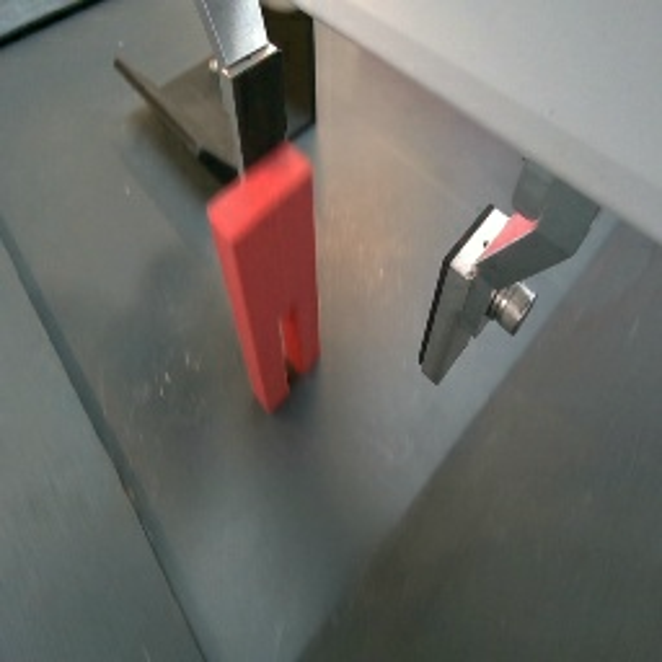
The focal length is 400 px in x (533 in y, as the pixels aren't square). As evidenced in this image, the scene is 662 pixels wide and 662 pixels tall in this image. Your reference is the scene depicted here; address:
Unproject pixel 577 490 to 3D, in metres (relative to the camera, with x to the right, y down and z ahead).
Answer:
(0.089, 0.042, 0.140)

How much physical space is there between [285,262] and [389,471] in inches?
3.82

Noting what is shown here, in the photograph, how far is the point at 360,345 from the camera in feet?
0.778

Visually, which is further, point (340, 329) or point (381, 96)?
point (381, 96)

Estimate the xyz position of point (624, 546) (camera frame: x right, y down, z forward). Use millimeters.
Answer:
(89, 48, 118)

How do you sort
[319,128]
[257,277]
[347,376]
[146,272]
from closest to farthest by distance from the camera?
[257,277]
[347,376]
[146,272]
[319,128]

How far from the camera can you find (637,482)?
129mm

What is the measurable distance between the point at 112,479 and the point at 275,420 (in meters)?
0.081

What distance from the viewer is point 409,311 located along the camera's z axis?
0.807ft

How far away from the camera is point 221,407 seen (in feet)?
0.729

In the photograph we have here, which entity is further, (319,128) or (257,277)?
(319,128)

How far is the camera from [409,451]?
20.8cm

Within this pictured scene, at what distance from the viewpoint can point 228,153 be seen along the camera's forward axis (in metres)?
0.306

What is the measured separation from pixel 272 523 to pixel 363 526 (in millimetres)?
44

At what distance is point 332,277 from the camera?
0.259 meters

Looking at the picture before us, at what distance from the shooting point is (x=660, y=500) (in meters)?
0.121

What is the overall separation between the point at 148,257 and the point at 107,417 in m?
0.089

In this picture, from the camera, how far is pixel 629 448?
0.139 meters

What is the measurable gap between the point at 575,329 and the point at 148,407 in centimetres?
23.0

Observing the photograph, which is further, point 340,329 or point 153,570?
point 340,329

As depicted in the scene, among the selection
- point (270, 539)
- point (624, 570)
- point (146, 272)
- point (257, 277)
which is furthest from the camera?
point (146, 272)

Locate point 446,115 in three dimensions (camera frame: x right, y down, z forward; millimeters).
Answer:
(101, -133, 330)

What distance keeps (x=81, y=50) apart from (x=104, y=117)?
0.100 meters
